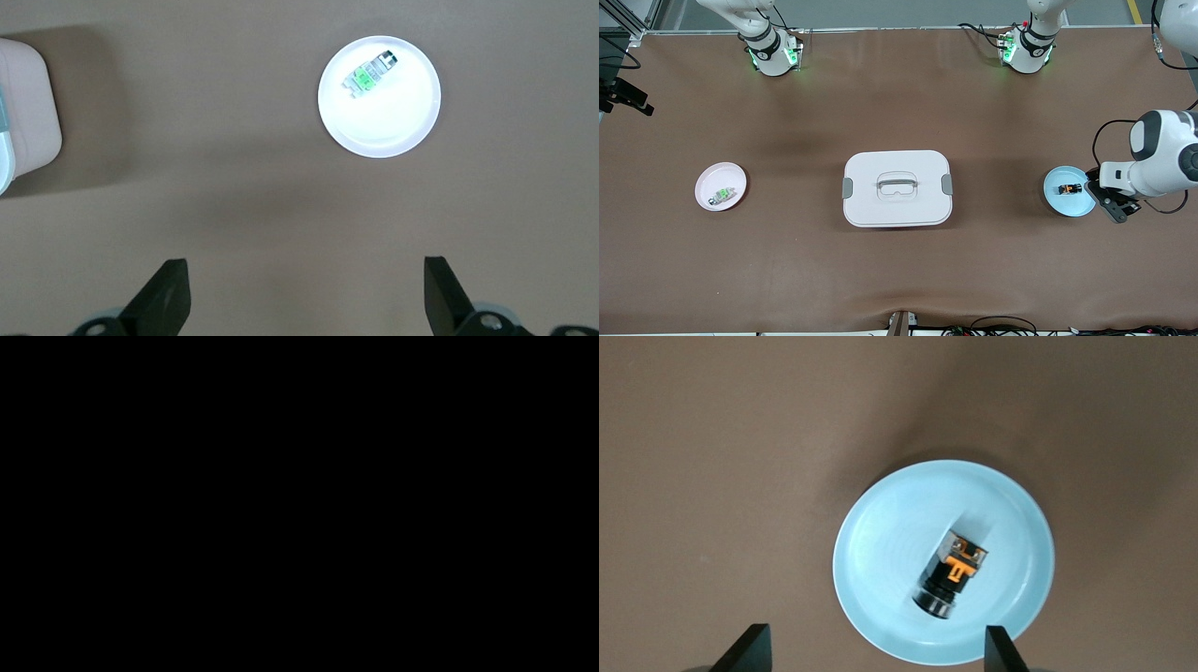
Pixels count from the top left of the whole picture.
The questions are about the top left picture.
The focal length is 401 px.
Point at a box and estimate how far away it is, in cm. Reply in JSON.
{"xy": [26, 109], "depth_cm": 55.1}
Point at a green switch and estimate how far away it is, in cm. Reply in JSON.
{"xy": [368, 74], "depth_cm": 58.6}
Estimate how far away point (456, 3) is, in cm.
59.7
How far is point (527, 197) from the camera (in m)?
0.634
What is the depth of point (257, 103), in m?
0.624
